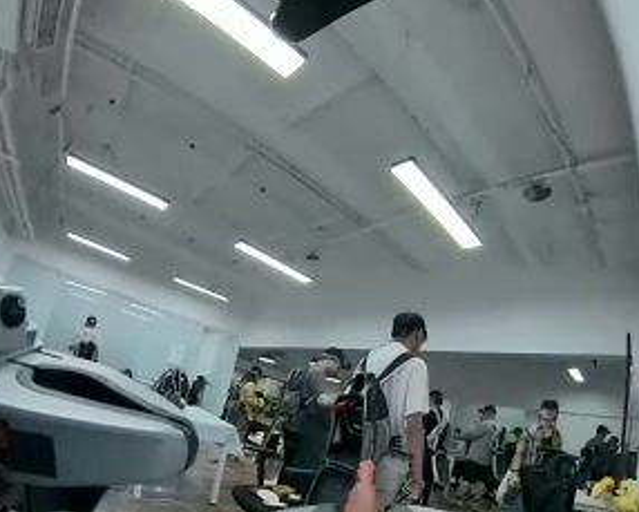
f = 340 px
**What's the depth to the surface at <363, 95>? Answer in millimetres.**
2654 mm

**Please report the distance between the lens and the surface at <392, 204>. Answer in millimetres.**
3863 mm

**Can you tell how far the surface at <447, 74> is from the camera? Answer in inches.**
81.2 in

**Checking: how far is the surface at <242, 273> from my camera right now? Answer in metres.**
6.754 m

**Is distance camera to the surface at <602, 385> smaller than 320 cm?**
no

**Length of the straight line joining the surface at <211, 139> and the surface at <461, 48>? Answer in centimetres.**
292.6 cm

